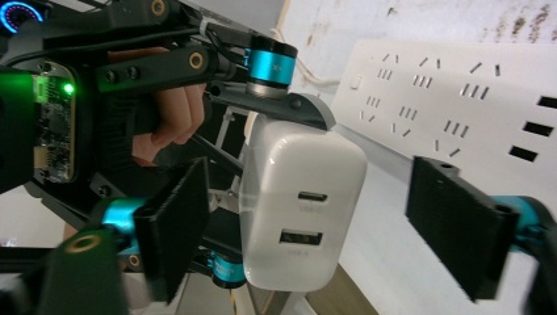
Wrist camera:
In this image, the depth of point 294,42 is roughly 0.493 m.
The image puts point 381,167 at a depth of 0.268 m.
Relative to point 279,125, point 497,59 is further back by 0.096 m.
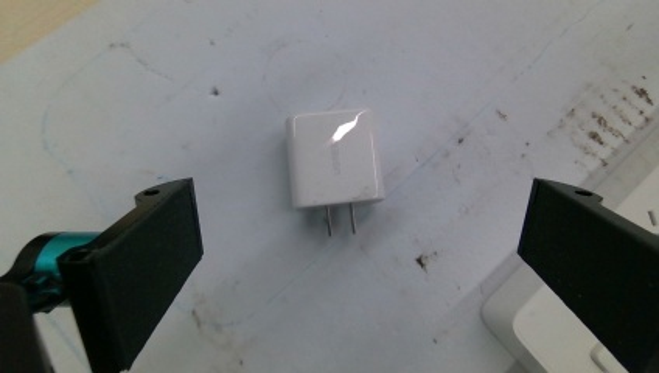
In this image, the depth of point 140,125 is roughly 0.196 m.
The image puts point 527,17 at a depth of 0.221 m.
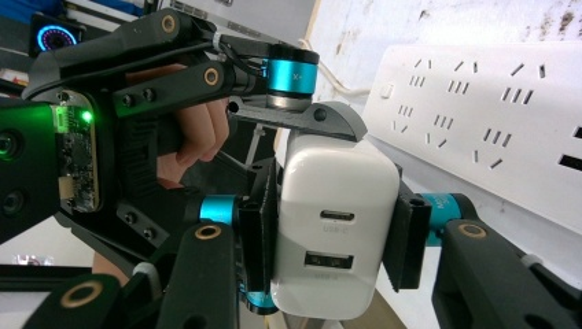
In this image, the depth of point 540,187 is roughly 0.149 m.
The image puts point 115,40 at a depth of 0.084 m.
